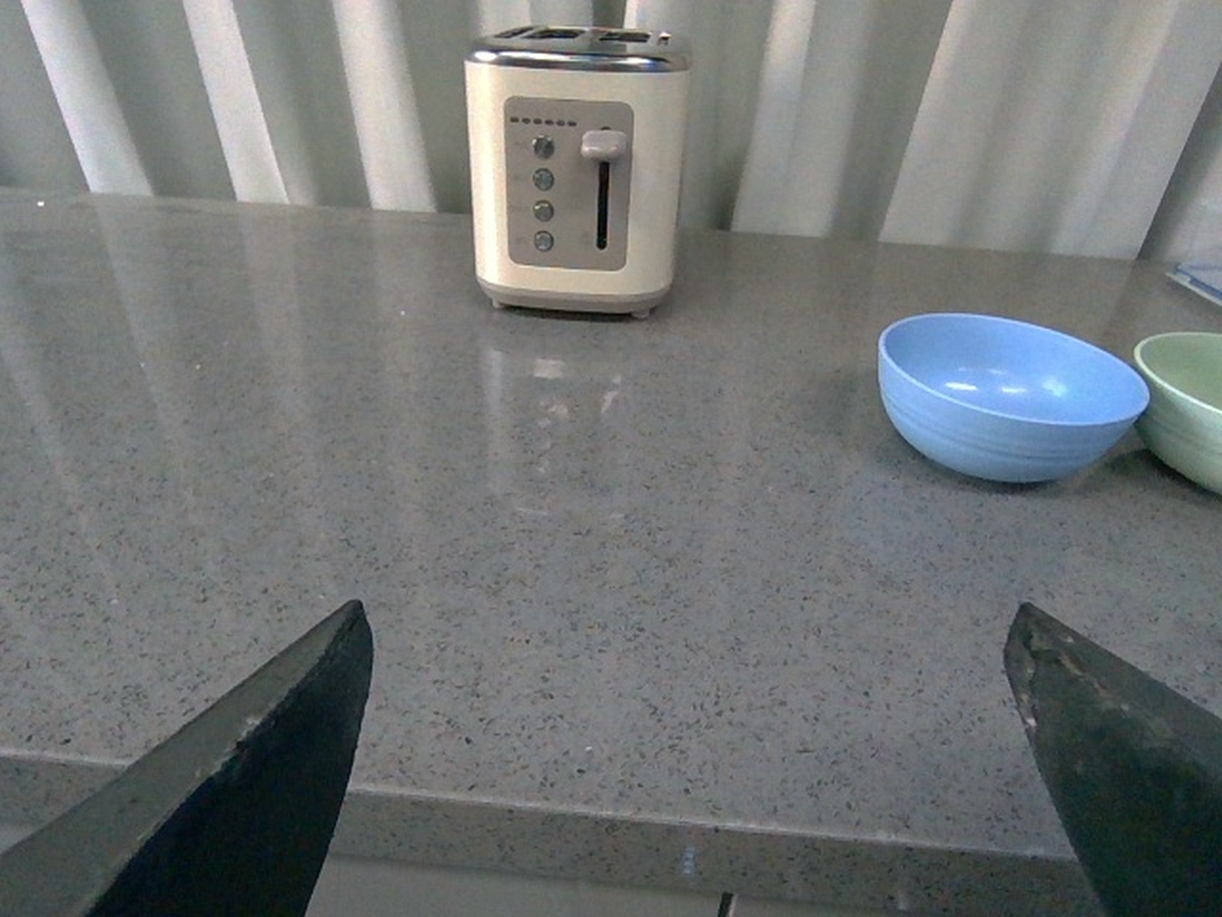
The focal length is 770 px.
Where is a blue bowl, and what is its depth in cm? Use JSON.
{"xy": [1016, 428], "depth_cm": 34.9}
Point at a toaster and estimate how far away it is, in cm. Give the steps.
Position in the image: (575, 109)
Endpoints: (470, 159), (679, 176)
Span in pixels = sqrt((679 - 470)**2 + (176 - 159)**2) = 210 px
Real span ~ 14.2 cm
Depth = focal length * real span / span in pixels = 770 * 14.2 / 210 = 52.1 cm
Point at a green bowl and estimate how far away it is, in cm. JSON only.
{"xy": [1177, 363], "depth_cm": 44.1}
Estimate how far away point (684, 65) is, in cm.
48.4
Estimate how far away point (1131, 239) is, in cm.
76.8
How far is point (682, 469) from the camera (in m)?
0.403
